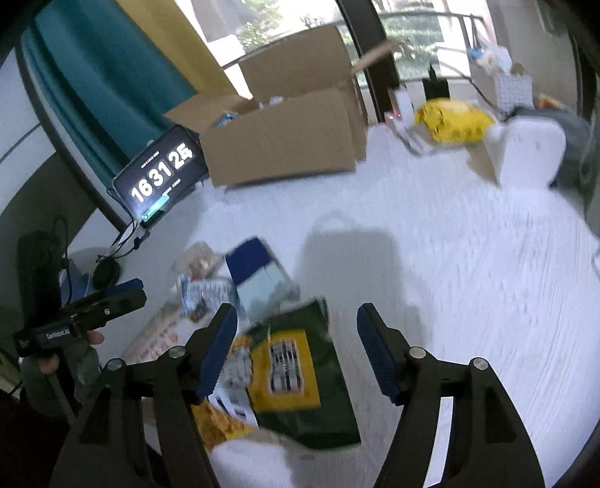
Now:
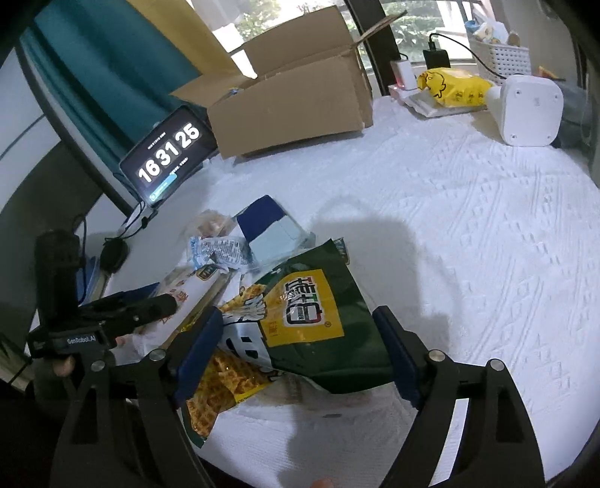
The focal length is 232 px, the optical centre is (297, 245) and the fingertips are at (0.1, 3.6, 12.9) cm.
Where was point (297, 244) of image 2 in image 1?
[282, 294]
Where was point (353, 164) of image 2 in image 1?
[343, 206]
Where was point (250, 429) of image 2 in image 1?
[240, 460]
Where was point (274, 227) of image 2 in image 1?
[261, 273]
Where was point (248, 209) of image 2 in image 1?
[237, 250]
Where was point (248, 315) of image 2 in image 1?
[236, 376]
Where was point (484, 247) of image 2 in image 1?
[463, 308]
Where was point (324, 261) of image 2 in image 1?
[307, 320]
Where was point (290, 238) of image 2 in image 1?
[276, 287]
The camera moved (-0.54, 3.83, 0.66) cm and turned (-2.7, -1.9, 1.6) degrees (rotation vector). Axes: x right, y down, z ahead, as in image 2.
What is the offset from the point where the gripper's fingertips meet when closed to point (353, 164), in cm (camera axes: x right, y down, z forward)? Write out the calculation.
In image 1: (343, 206)
Lens distortion: too large to triangulate
Depth ≈ 27.1 cm
Right of the camera ≈ 7.0 cm
Down from the camera ≈ -10.1 cm
Offset = (right, down, depth) - fingertips = (7.0, -10.1, 27.1) - (0.1, 3.6, 12.9) = (6.9, -13.7, 14.2) cm
Would closing now pinch that exact spot? no
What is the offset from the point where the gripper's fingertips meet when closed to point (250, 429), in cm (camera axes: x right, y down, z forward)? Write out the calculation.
In image 1: (240, 460)
Lens distortion: too large to triangulate
Depth ≈ 12.9 cm
Right of the camera ≈ -3.4 cm
Down from the camera ≈ 13.6 cm
Offset = (right, down, depth) - fingertips = (-3.4, 13.6, 12.9) - (0.1, 3.6, 12.9) = (-3.5, 10.0, 0.0) cm
Would closing now pinch that exact spot? no
